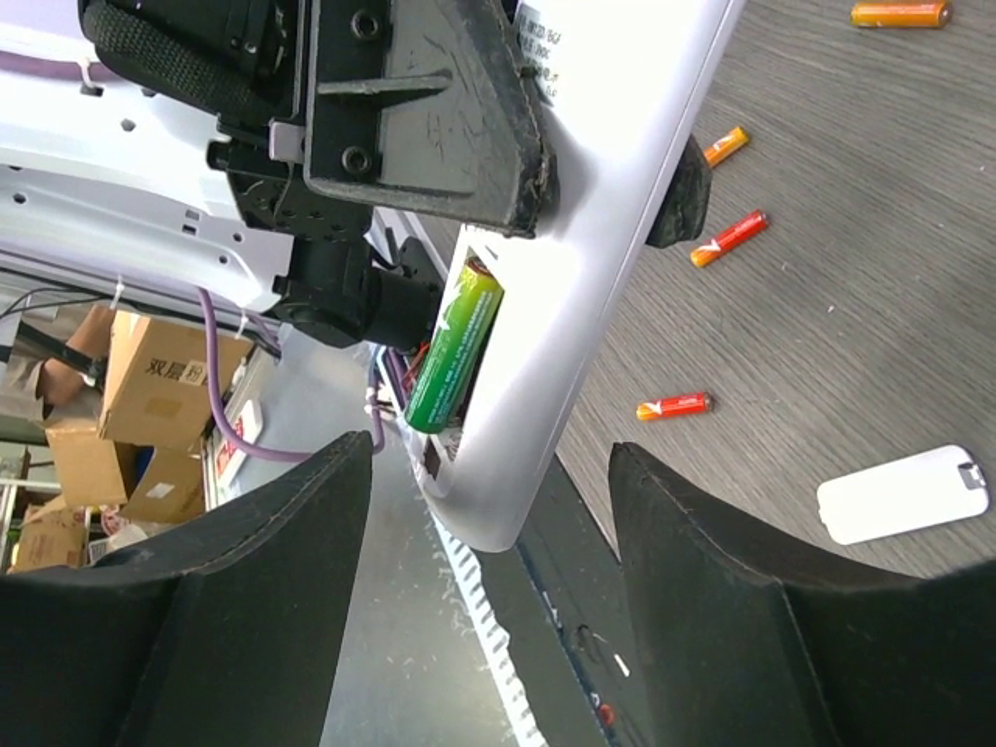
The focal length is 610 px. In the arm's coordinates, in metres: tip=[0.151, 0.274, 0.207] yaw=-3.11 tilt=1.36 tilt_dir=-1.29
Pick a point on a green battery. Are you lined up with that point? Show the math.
Green battery: at (455, 346)
Where the gripper would land if lowered straight down: (488, 446)
Gap right in the picture ~ 0.016 m, after correcting for the viewing angle (in raw pixels, the point is left of the landing spot)
Gap up in the picture ~ 0.014 m
Picture right, in the arm's axes = (cos(yaw), sin(yaw)) = (cos(-3.11), sin(-3.11)) = (-1.000, -0.032)
Picture up, in the arm's axes = (-sin(yaw), cos(yaw)) = (0.032, -1.000)
Move = gap right * picture right + gap up * picture up = 0.016 * (-1.000, -0.032) + 0.014 * (0.032, -1.000) = (-0.016, -0.015) m
Target = tip + move = (0.151, 0.274) + (-0.016, -0.015) = (0.135, 0.259) m
Length of the move = sqrt((-0.016)**2 + (-0.015)**2) = 0.022 m
Lined up (within 0.02 m)? 0.022 >= 0.02, so no
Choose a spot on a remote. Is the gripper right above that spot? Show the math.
Remote: at (613, 234)
Where the gripper would land if lowered straight down: (488, 446)
Gap right in the picture ~ 0.059 m
Gap up in the picture ~ 0.021 m
Picture right, in the arm's axes = (cos(yaw), sin(yaw)) = (cos(-3.11), sin(-3.11)) = (-1.000, -0.032)
Picture up, in the arm's axes = (-sin(yaw), cos(yaw)) = (0.032, -1.000)
Move = gap right * picture right + gap up * picture up = 0.059 * (-1.000, -0.032) + 0.021 * (0.032, -1.000) = (-0.058, -0.023) m
Target = tip + move = (0.151, 0.274) + (-0.058, -0.023) = (0.093, 0.251) m
Length of the move = sqrt((-0.058)**2 + (-0.023)**2) = 0.062 m
Lined up (within 0.02 m)? 0.062 >= 0.02, so no
